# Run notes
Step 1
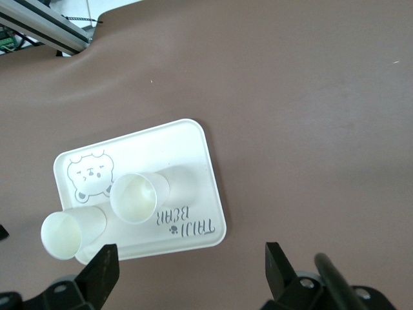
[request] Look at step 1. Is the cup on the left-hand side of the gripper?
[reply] Yes.
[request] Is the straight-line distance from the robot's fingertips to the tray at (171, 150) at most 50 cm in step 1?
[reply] Yes.
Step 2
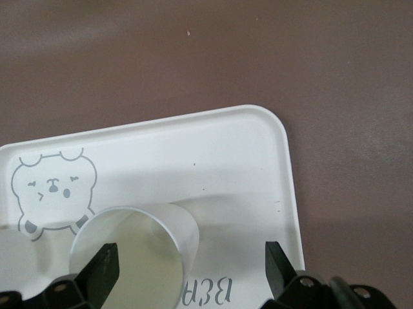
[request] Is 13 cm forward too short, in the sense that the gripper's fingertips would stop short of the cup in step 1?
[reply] Yes.
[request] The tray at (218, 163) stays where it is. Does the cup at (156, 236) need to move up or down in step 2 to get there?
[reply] Up.
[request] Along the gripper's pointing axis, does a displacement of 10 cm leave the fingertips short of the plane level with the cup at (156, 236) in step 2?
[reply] No.
